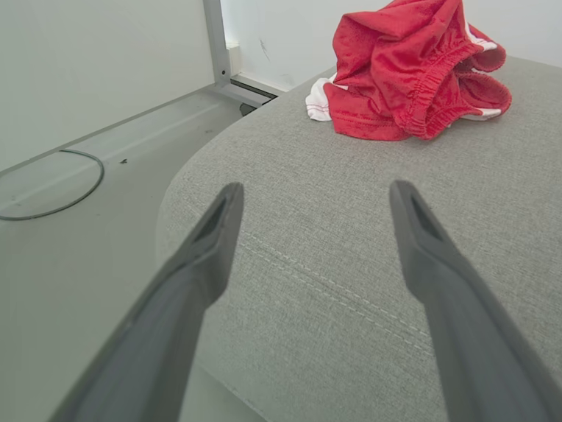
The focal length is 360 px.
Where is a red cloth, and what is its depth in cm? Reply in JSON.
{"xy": [408, 54], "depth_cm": 28.5}
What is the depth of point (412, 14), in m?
0.283
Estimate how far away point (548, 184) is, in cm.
26.8
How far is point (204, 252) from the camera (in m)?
0.081
